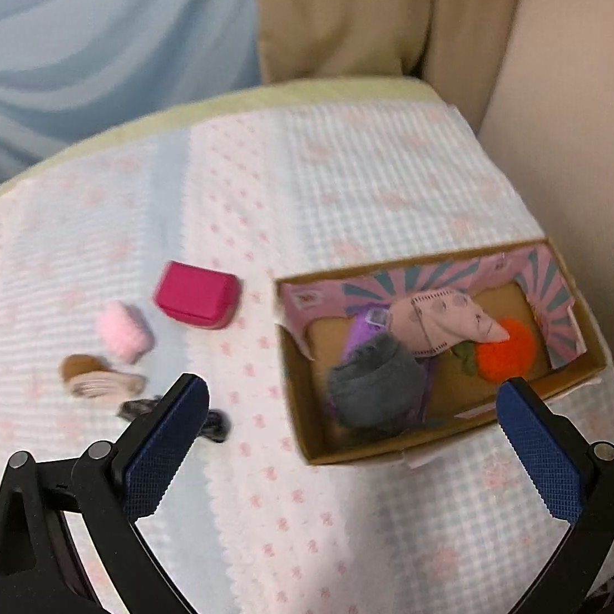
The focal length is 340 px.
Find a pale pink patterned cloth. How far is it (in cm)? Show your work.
Position in the image: (437, 319)
Edge pixels: (438, 290), (450, 348)
Size in pixels = √((450 - 438)² + (348 - 290)²) = 59 px
Real size ≈ 6.7 cm
Distance from the camera = focal length × real size / size in pixels = 340 × 6.7 / 59 = 38.6 cm
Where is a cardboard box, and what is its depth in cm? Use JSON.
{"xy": [442, 441], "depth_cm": 26.3}
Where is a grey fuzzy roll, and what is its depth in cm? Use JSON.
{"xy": [376, 391], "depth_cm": 31.4}
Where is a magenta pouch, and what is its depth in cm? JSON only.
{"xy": [198, 296], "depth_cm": 39.0}
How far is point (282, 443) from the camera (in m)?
0.35
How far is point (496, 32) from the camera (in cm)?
58.0
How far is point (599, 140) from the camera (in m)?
0.46
